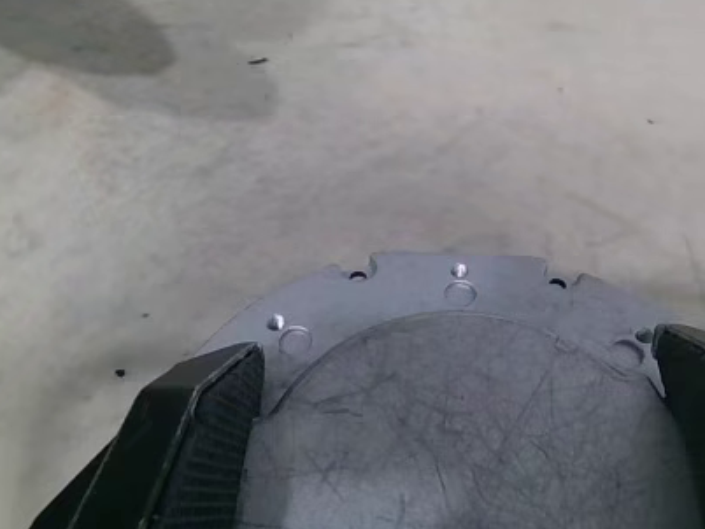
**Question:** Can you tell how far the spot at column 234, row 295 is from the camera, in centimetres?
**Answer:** The spot at column 234, row 295 sits about 13.5 cm away.

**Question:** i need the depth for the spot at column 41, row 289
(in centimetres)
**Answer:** The camera is 13.9 cm from the spot at column 41, row 289.

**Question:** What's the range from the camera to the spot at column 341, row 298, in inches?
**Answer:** That's 4.4 in.

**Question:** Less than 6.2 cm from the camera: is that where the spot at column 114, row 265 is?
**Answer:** No

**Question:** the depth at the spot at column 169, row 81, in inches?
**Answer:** I'd estimate 7.0 in.

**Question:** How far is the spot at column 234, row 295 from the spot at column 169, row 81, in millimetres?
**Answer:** I'd say 71 mm.

